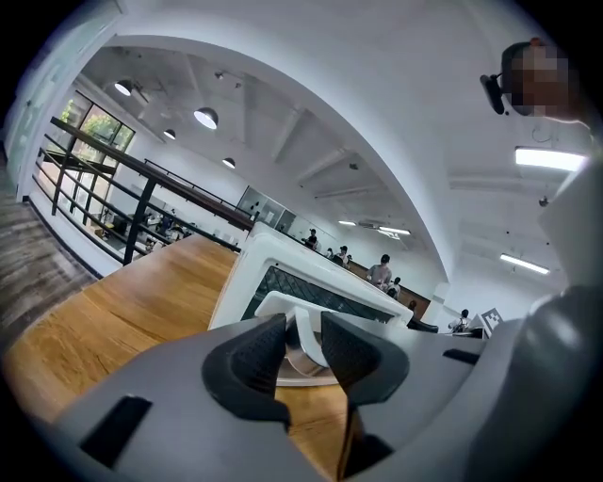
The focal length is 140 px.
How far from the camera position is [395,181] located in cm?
142.9

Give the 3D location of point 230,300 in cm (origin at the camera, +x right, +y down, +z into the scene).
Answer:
(-8.1, 6.8, 14.9)

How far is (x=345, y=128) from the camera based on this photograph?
111.9 cm

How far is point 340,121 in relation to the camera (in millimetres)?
1071

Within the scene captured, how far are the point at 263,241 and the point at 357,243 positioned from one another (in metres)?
5.800

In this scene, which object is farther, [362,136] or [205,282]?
[362,136]

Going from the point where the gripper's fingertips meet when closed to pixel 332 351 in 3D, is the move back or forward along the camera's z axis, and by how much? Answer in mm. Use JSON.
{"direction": "back", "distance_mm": 23}

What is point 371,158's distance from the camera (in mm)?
1321

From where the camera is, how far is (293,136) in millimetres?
3423

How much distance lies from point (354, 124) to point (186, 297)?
5.522 feet

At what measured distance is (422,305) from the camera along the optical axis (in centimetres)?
347.8

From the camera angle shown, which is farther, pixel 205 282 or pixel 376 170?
pixel 376 170

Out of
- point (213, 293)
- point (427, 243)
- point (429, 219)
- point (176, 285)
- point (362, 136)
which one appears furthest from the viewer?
point (427, 243)

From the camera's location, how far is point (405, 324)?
0.284 metres

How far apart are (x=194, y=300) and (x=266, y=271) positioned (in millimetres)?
330

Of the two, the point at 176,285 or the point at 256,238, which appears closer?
the point at 256,238

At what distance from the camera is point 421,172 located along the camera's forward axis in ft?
5.351

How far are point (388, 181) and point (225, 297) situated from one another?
1960mm

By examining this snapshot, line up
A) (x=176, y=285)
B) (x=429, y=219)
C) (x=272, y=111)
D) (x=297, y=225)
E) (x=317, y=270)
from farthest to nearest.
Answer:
1. (x=297, y=225)
2. (x=272, y=111)
3. (x=429, y=219)
4. (x=176, y=285)
5. (x=317, y=270)

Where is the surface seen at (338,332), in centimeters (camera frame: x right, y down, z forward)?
(2.6, 6.0, 8.4)

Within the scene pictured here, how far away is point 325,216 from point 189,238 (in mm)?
5355

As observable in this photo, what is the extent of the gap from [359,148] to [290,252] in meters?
1.634

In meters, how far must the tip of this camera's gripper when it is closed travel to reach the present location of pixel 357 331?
0.045

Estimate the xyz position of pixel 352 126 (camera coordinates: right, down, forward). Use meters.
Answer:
(0.487, -1.078, 1.059)

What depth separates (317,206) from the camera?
5691mm

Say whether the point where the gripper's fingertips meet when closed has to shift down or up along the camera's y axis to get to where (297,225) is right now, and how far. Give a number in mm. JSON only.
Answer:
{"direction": "up", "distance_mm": 723}

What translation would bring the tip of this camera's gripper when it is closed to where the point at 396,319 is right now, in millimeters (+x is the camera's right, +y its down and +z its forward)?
(218, 129, 164)
